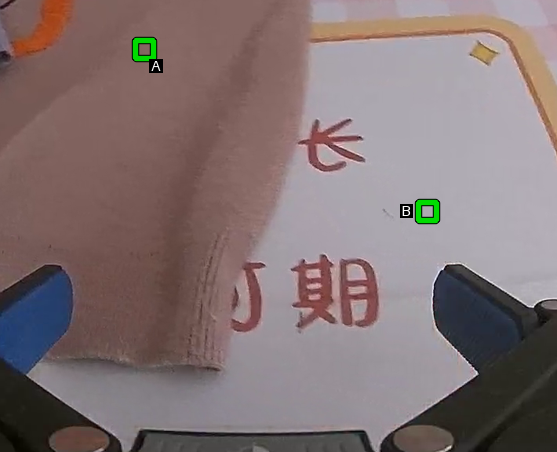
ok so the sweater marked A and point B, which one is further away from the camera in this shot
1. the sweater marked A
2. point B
1. the sweater marked A

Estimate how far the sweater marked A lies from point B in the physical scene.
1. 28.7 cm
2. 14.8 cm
2. 14.8 cm

